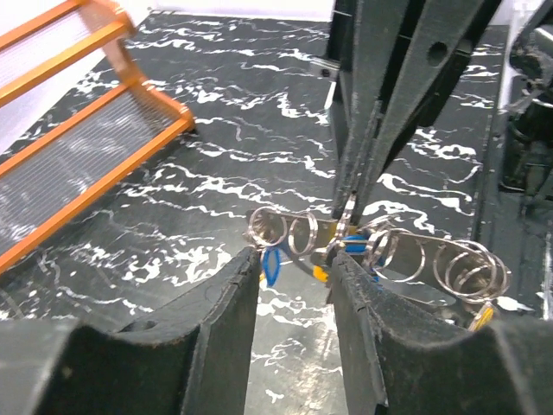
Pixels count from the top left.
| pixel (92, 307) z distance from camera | 419 mm. |
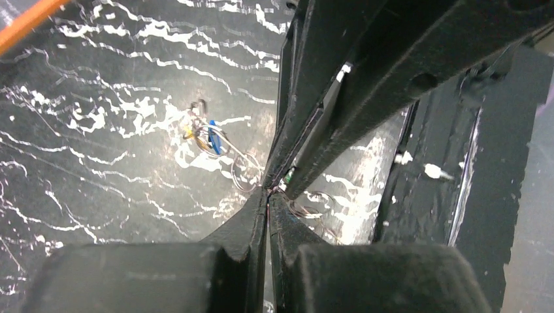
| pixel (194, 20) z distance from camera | 345 mm. |
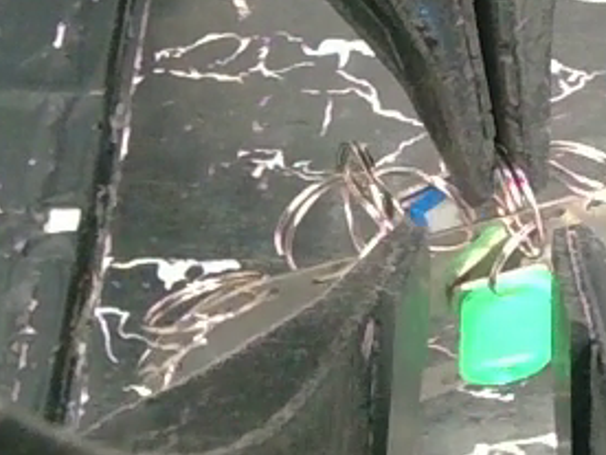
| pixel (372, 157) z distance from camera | 365 mm. |
